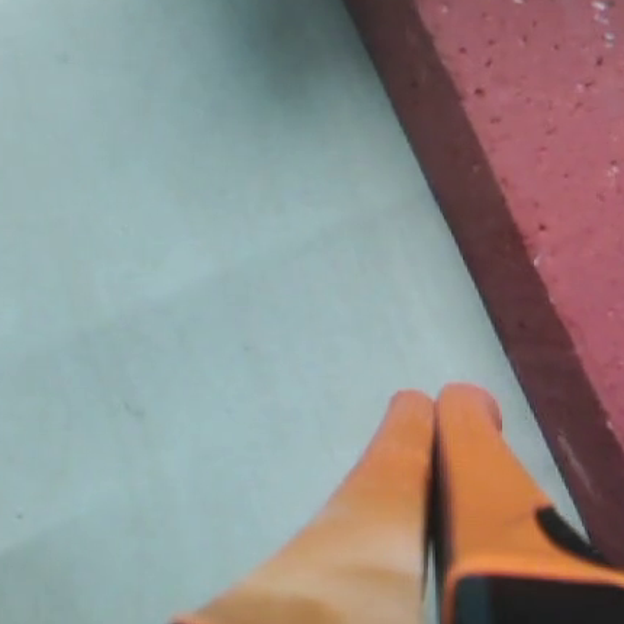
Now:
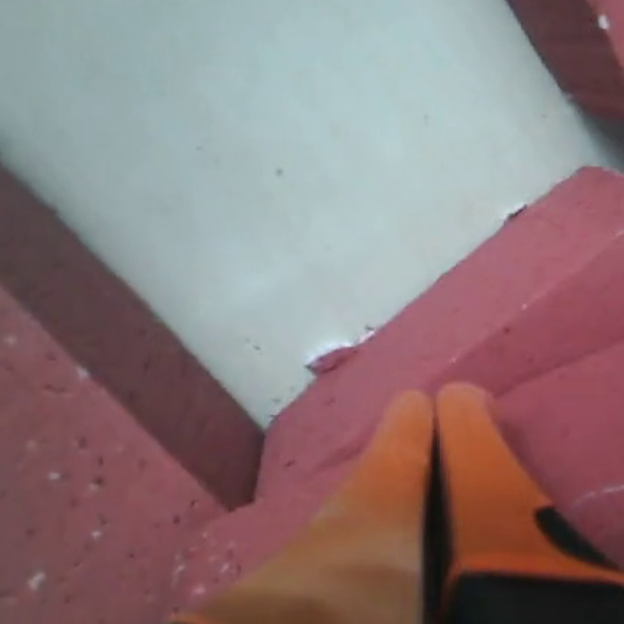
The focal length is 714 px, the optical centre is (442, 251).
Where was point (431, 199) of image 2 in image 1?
out of view
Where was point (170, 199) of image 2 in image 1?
out of view
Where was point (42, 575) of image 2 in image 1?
out of view
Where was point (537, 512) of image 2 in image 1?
on the gripper
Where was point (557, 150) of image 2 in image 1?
out of view
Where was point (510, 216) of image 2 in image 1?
out of view
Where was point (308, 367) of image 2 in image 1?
out of view
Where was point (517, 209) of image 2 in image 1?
out of view
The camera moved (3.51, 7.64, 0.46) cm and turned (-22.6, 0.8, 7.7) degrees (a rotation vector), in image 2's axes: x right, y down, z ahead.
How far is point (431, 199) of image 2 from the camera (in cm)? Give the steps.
Same point in image 1: out of view, so can't triangulate
Estimated depth ≈ 19.7 cm
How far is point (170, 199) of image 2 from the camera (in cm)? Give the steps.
Same point in image 1: out of view, so can't triangulate
Estimated depth ≈ 18.2 cm
